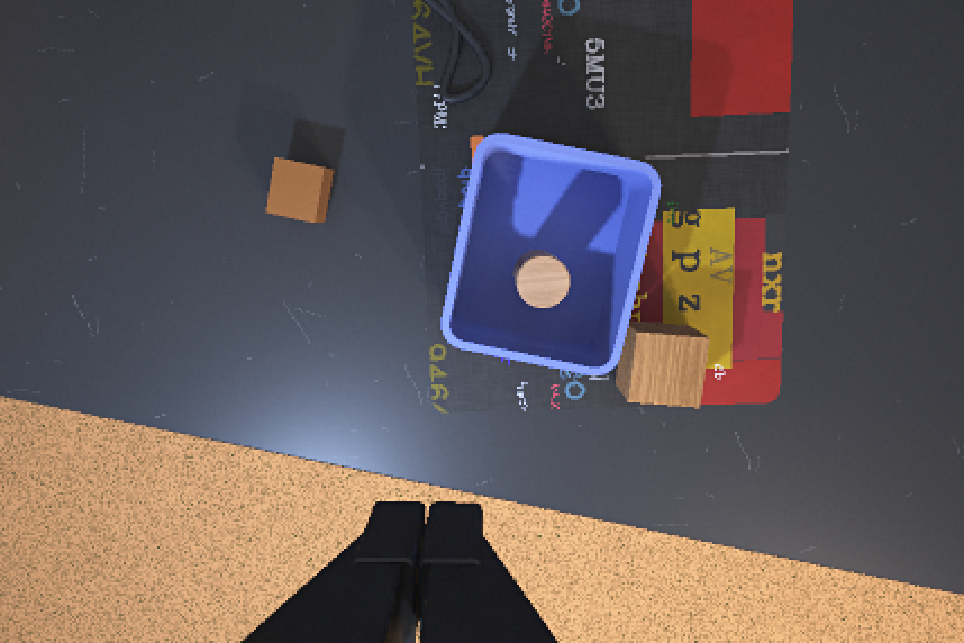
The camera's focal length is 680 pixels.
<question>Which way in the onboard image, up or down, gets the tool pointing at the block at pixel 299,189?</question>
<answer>up</answer>
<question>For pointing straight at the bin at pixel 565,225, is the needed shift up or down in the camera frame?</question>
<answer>up</answer>
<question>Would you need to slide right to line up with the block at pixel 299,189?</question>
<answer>no</answer>
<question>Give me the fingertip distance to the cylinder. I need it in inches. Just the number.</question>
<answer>10.3</answer>
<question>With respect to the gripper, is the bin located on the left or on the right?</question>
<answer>right</answer>
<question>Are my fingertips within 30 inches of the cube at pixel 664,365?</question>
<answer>yes</answer>
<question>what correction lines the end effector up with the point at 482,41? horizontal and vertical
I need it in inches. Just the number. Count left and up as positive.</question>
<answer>[-0.4, 6.8]</answer>
